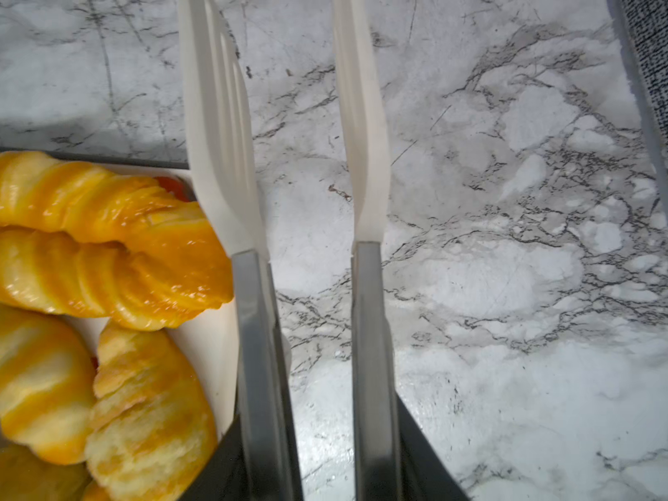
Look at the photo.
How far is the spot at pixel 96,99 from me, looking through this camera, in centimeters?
20.6 centimeters
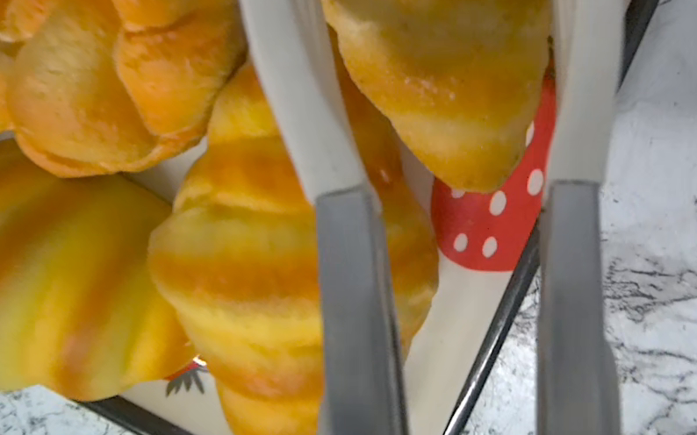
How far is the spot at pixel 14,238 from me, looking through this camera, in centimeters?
18.9 centimeters
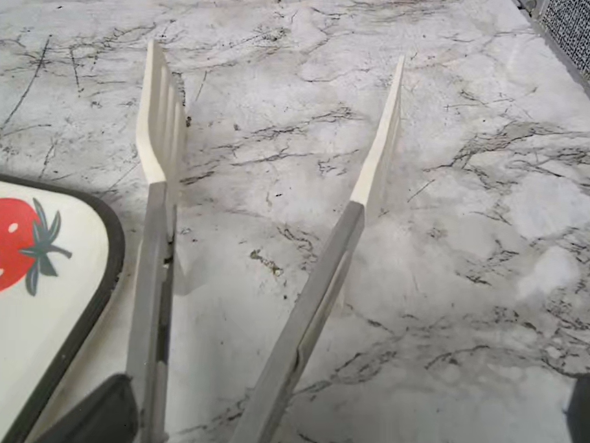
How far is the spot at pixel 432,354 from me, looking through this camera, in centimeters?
18.7 centimeters
